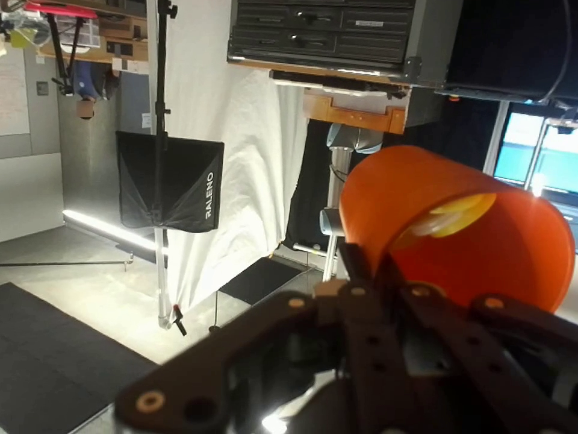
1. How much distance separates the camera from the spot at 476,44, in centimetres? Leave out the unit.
157.0
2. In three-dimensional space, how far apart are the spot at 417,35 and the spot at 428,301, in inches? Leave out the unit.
51.3
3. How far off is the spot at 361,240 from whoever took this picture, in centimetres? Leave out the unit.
16.3
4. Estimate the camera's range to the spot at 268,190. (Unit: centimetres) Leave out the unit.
258.4
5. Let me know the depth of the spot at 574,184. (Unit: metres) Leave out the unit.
4.359
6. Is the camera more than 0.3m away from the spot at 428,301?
Nope
